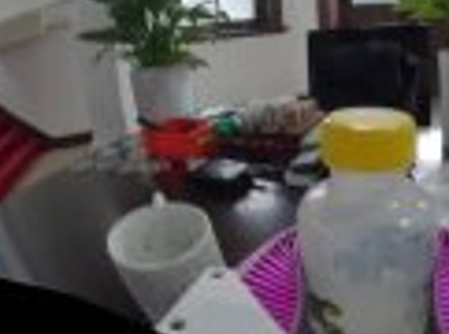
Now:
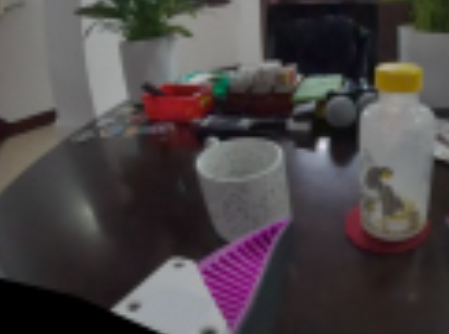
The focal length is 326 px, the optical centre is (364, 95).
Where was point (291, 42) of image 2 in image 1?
[330, 72]
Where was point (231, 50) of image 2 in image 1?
[290, 78]
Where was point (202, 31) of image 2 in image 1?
[259, 59]
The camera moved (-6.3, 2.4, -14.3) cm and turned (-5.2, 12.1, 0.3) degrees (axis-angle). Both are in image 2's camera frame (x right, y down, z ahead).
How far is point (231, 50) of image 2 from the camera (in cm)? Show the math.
Same point in image 1: (290, 78)
Lens distortion: too large to triangulate
Depth by eye ≈ 343.1 cm
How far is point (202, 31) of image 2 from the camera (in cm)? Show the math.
Same point in image 1: (259, 59)
Lens distortion: too large to triangulate
Depth by eye ≈ 308.8 cm
